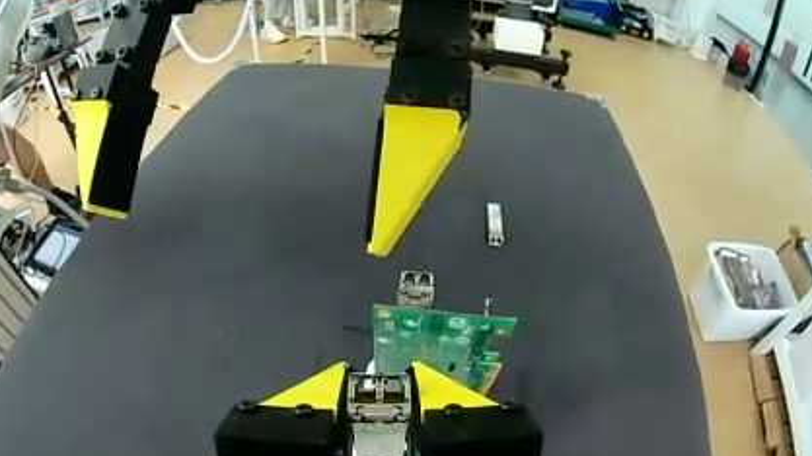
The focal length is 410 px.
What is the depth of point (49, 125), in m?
2.194
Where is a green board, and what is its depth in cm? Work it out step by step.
Location: (409, 334)
Endpoints: (375, 342), (499, 355)
Span in the image = sqrt((499 - 375)^2 + (355 - 342)^2) = 125 px
Actual span ≈ 6.4 cm
Distance from the camera = focal length * actual span / span in the image = 410 * 6.4 / 125 = 21.0 cm
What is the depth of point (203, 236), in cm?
40.3
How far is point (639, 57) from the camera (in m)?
2.884
